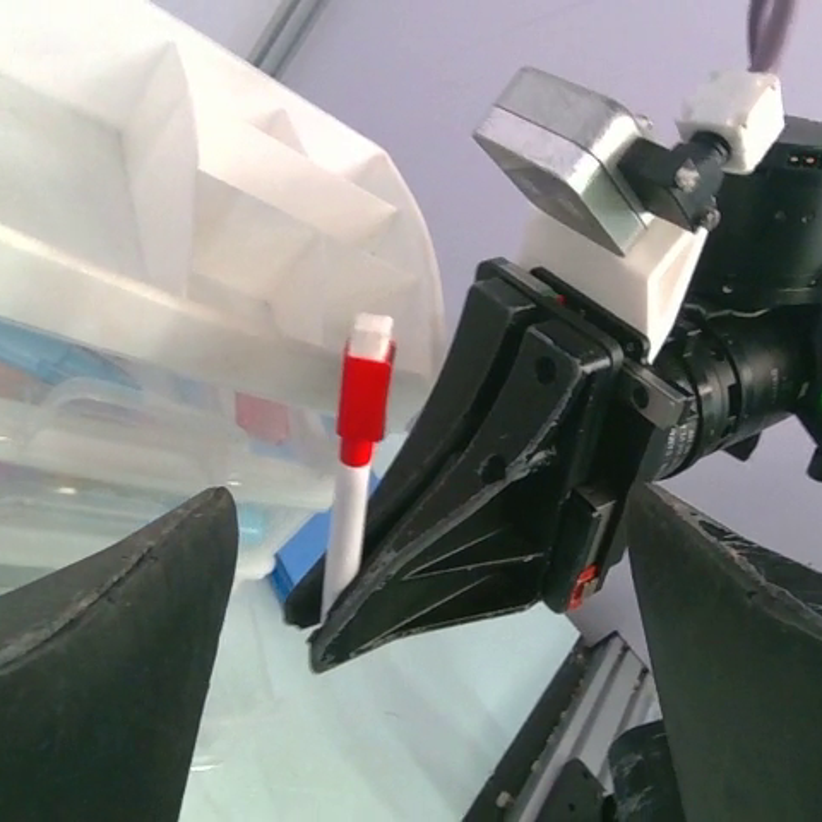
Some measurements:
Prompt: fingertips to the red-capped marker located at (369, 346), forward component along the gripper's axis only, in cm? Just the number.
Response: 4

Prompt: What direction, left or right, puts the gripper in line with the red-capped marker located at (369, 346)?
Response: left

